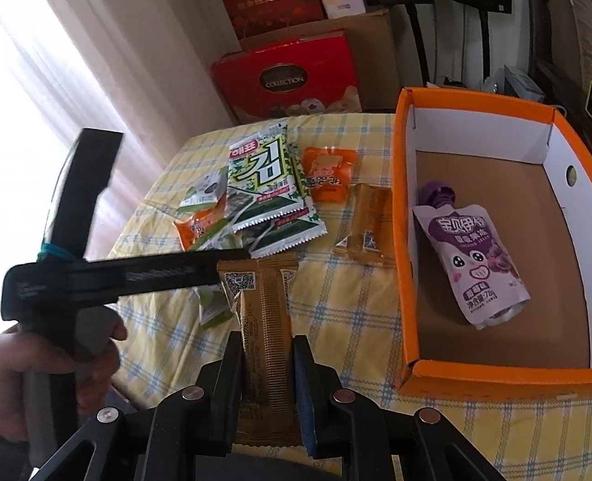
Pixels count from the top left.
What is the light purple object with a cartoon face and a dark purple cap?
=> It is a squeezable snack pouch with a spout.
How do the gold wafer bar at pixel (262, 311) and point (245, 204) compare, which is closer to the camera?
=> The gold wafer bar at pixel (262, 311)
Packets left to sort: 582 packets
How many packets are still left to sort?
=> 582 packets
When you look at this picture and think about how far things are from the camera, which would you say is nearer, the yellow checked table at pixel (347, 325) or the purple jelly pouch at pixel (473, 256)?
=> The purple jelly pouch
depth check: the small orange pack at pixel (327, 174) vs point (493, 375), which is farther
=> The small orange pack at pixel (327, 174)
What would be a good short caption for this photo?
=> Gripper sorting snacks beside an open box
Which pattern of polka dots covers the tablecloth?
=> The tablecloth has no polka dots; it is yellow with a checked pattern.
